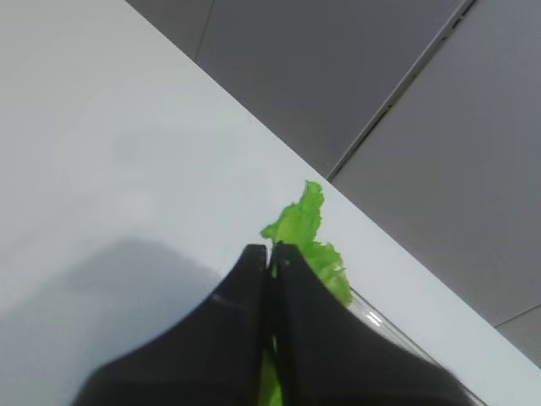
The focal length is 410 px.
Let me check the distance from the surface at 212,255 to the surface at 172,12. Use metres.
0.717 metres.
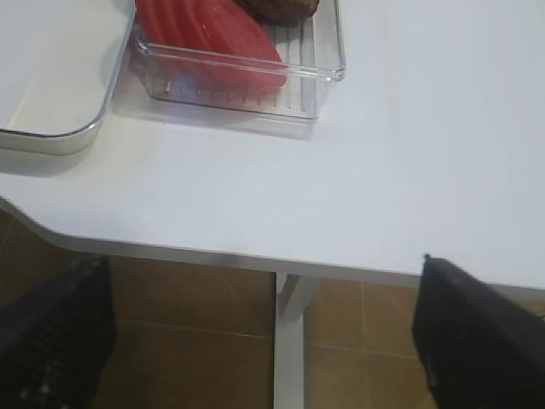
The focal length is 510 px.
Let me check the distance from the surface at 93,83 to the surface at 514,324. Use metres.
0.323 metres.
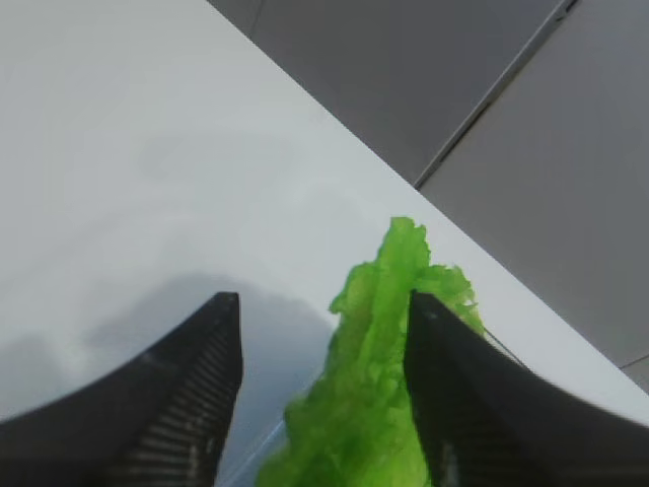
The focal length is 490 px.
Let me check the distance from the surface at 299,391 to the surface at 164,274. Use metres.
0.086 metres.
